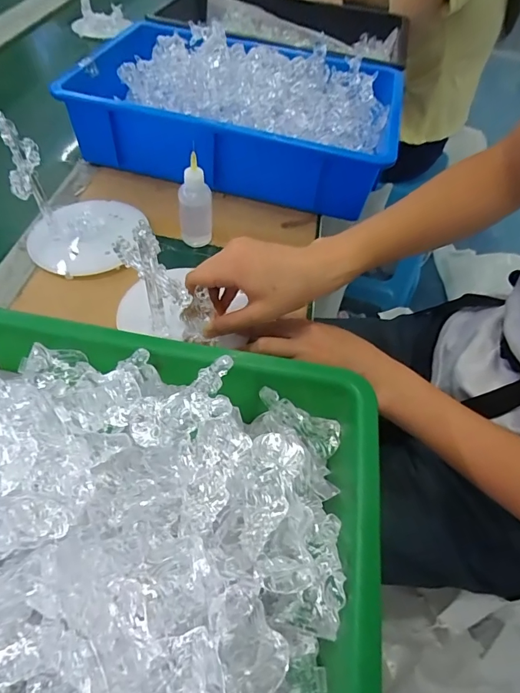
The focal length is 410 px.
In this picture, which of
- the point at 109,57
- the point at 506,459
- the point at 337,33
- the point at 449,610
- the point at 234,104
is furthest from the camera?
the point at 337,33

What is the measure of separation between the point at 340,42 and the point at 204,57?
39.7 centimetres

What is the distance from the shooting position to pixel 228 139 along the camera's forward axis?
1.570ft

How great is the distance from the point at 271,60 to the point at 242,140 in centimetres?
16.5

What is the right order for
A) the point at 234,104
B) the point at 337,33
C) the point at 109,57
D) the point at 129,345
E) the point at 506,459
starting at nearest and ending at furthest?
the point at 129,345, the point at 506,459, the point at 234,104, the point at 109,57, the point at 337,33

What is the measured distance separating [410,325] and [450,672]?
41.4 centimetres

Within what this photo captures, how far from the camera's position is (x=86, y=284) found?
42.8cm

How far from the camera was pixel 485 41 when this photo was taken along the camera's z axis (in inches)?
32.72

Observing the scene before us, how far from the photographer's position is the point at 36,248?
0.444 metres

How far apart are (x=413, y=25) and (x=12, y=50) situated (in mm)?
762

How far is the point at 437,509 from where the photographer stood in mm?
423

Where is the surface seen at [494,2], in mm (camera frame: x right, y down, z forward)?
(428, -628, 790)

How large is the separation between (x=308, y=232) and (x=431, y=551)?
1.245 feet

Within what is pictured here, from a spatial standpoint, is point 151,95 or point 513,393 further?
point 151,95

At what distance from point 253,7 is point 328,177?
0.537 meters

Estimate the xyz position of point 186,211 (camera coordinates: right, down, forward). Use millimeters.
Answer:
(-79, -143, 442)

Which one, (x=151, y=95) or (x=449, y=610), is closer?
(x=449, y=610)

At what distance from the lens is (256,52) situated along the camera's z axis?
0.554 metres

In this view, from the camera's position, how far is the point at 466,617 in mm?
450

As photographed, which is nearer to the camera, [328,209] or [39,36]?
[328,209]

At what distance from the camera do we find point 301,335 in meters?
0.359

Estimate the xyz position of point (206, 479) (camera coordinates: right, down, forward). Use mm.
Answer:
(-30, 75, 229)

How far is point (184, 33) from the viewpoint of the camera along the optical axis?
2.051ft
